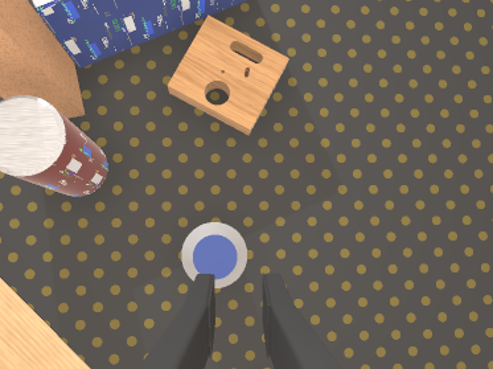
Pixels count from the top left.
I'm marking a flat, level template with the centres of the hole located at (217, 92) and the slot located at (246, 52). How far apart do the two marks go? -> 58 mm.
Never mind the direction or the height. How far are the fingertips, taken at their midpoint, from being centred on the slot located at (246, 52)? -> 241 mm.
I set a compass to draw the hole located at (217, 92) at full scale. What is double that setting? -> 29 mm.
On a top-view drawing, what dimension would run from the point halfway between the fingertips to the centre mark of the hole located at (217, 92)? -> 191 mm.
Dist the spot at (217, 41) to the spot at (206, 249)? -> 271 mm.
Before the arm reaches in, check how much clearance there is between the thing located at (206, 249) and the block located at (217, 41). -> 115 mm.
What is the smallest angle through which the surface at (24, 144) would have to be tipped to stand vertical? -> 90 deg.
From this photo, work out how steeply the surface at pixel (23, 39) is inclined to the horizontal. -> 90 deg.
